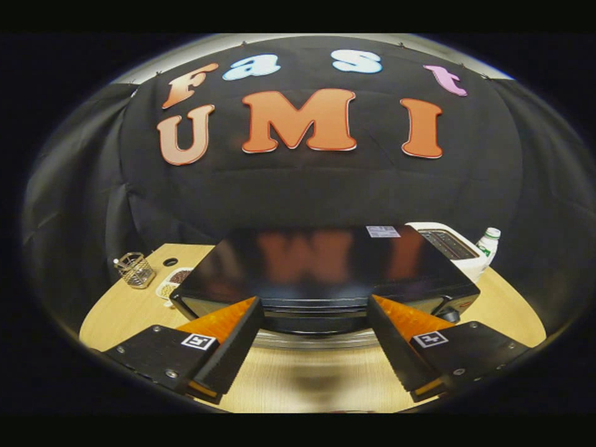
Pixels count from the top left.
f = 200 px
Going straight from the black toaster oven near column 322, row 264 to the white toaster near column 454, row 246 covers 33 cm.
The depth of the white toaster near column 454, row 246 is 35 cm.
The camera is separated from the black toaster oven near column 322, row 264 by 24 cm.
The estimated depth of pixel column 479, row 167 from the camera is 55 cm.
Of pixel column 156, row 322 and pixel column 391, row 133, the more distant from the viewpoint is pixel column 391, row 133.
In the comparison between pixel column 457, row 292 and pixel column 216, row 351, the closer to the camera is pixel column 216, row 351.
